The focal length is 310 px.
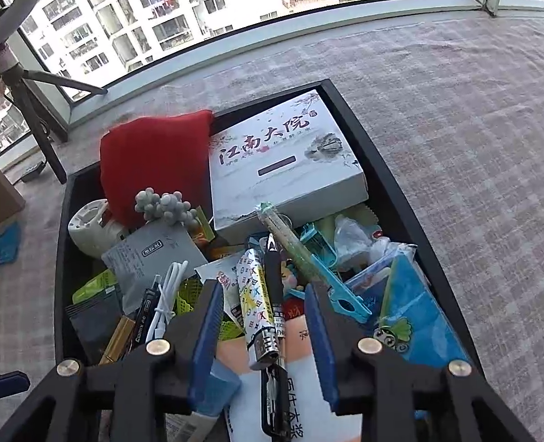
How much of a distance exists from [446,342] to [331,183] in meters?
0.135

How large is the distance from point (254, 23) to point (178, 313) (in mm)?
458

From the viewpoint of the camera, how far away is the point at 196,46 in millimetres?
439

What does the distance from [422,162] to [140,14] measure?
0.446 metres

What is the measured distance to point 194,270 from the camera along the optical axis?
215 mm

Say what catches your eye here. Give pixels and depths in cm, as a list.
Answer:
- patterned tube (257, 311): 17.0 cm
- orange-and-white packet (303, 436): 13.9 cm
- pink checked cloth (488, 155): 27.6 cm
- white printed box (288, 170): 23.7 cm
- black pen (275, 381): 15.5 cm

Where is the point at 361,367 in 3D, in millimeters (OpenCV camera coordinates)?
(24, 39, 74)

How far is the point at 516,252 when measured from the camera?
0.732 ft

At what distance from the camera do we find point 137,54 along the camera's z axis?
418 mm

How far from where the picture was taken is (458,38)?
38.6 cm

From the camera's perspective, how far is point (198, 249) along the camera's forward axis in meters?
0.233

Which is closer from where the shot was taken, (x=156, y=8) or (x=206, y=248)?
(x=206, y=248)

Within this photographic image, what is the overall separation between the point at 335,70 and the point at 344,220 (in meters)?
0.260

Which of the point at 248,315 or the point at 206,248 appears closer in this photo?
the point at 248,315

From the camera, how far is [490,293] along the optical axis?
0.703 ft

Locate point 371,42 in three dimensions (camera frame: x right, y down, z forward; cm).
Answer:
(15.7, -27.3, 40.2)

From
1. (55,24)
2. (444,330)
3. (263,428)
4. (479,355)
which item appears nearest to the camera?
(263,428)

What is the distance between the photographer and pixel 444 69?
35.1 cm
